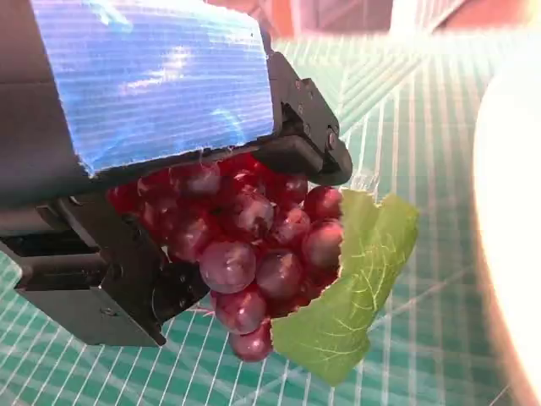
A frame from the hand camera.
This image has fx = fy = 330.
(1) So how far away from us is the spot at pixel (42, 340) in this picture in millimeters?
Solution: 166 mm
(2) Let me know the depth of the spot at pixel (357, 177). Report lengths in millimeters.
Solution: 208 mm
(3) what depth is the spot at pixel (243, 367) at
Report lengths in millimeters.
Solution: 143 mm
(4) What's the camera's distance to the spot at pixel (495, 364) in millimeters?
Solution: 128 mm
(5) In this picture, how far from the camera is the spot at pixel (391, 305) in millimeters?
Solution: 150 mm
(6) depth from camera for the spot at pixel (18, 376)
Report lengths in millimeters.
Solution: 156 mm
